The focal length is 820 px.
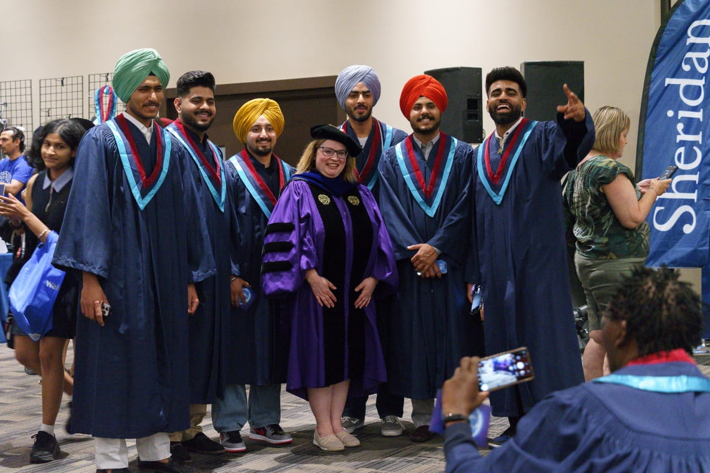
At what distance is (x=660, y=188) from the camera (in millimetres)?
4270

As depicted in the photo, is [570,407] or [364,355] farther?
[364,355]

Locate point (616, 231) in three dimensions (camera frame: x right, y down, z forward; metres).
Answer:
(1.27, -0.03, 4.00)

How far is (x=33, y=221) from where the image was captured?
3713 mm

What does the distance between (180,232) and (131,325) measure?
1.47ft

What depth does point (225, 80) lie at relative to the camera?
816cm

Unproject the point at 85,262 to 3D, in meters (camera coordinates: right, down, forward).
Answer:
(-1.01, 0.10, 3.09)

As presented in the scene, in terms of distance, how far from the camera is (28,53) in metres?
9.12

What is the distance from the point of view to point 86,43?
8.78 metres

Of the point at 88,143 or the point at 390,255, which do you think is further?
the point at 390,255

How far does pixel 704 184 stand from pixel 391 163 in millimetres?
3283

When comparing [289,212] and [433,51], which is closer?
[289,212]

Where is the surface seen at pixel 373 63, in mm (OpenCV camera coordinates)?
(173, -1575, 7516)

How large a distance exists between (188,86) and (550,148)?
1.68 m

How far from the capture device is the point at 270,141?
411cm

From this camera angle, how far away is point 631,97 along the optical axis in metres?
6.67

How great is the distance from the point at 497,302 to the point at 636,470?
90.2 inches

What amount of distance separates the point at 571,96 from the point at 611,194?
91cm

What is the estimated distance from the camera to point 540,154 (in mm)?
3678

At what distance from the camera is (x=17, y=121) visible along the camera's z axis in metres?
9.12

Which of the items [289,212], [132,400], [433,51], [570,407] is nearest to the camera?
[570,407]

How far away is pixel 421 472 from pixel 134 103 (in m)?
1.92

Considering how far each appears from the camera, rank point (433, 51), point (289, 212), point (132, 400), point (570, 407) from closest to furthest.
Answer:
point (570, 407) < point (132, 400) < point (289, 212) < point (433, 51)
